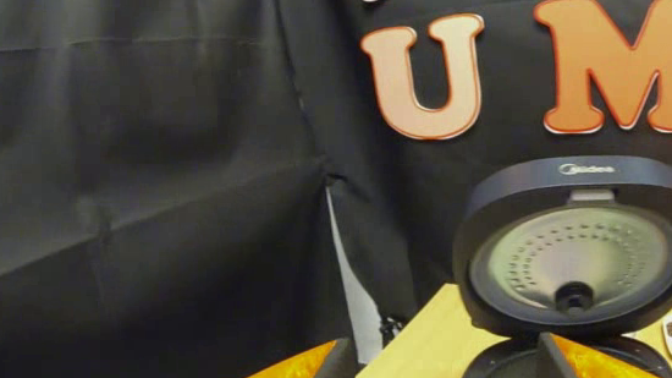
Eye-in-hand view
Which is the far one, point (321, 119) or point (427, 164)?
point (321, 119)
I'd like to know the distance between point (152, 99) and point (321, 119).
50.3 centimetres
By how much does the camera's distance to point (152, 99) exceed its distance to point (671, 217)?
52.0 centimetres
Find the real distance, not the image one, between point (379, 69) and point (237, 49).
36.8 centimetres
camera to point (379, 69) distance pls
93.9 centimetres
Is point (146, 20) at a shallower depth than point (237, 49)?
yes
